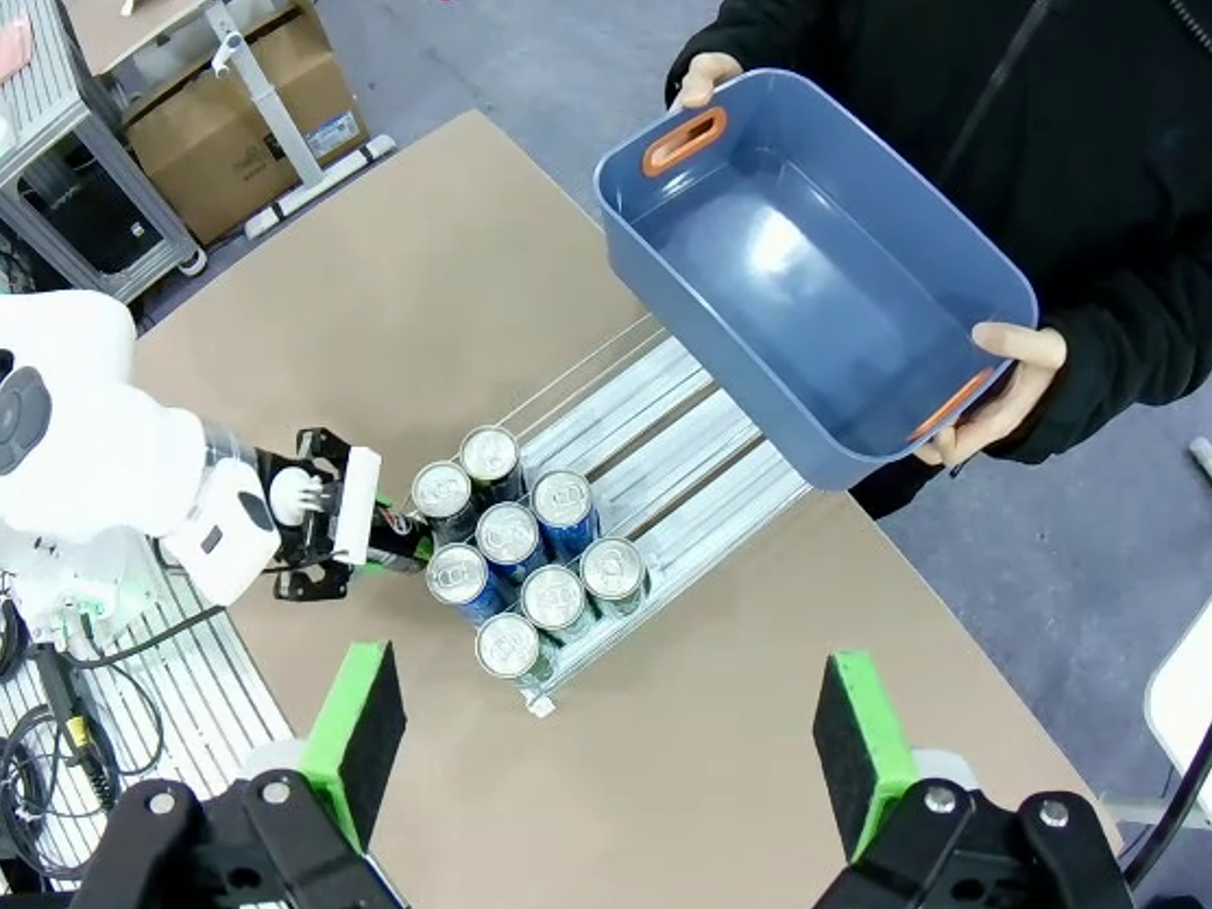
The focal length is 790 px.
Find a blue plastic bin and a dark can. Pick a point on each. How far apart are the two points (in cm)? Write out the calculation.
Blue plastic bin: at (827, 286), depth ≈ 58.4 cm
Dark can: at (561, 500), depth ≈ 64.5 cm
Difference in the image plane ≈ 26.8 cm
Depth difference = 64.5 - 58.4 = 6.1 cm
Straight-line distance = sqrt(difference in the image plane^2 + depth difference^2) = sqrt(26.8^2 + 6.1^2) = 27.5 cm
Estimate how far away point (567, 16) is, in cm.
222.5
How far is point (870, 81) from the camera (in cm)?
58.6
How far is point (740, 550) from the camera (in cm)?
76.0
